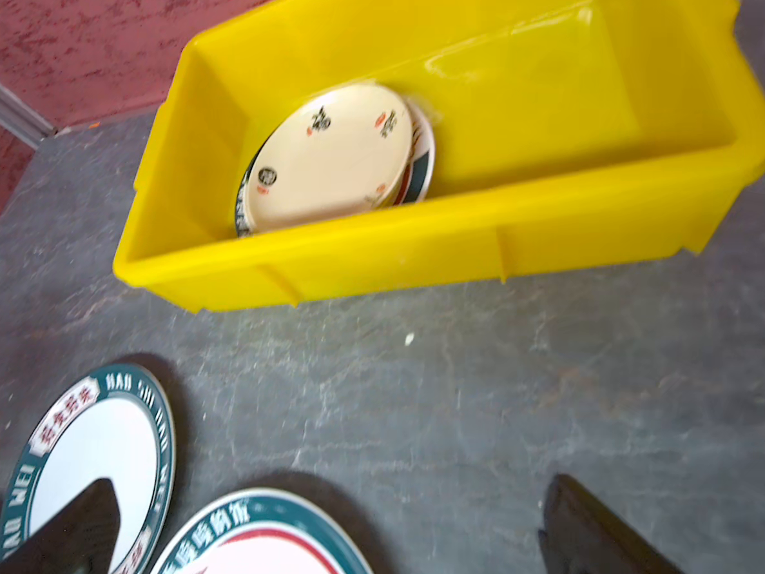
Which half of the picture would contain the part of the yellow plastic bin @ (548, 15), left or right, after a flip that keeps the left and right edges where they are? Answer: right
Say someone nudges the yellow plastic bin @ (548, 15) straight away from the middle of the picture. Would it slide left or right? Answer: right
